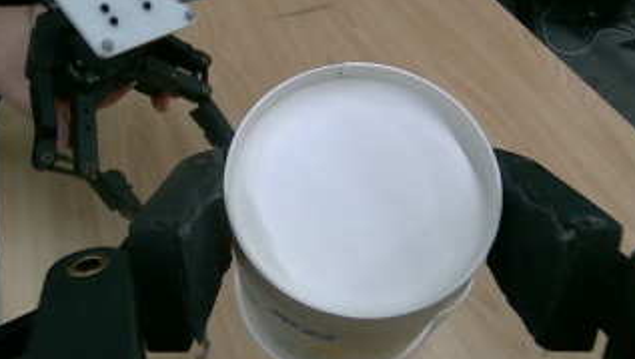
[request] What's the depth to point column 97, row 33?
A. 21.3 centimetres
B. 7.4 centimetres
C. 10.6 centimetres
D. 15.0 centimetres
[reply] A
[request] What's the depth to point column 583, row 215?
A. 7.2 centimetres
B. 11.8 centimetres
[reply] A
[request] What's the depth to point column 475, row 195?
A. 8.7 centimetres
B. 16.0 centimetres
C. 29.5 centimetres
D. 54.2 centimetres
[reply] A
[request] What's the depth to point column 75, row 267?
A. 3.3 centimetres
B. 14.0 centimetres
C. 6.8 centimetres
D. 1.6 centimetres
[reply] C
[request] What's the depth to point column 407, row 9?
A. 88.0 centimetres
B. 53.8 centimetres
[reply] B
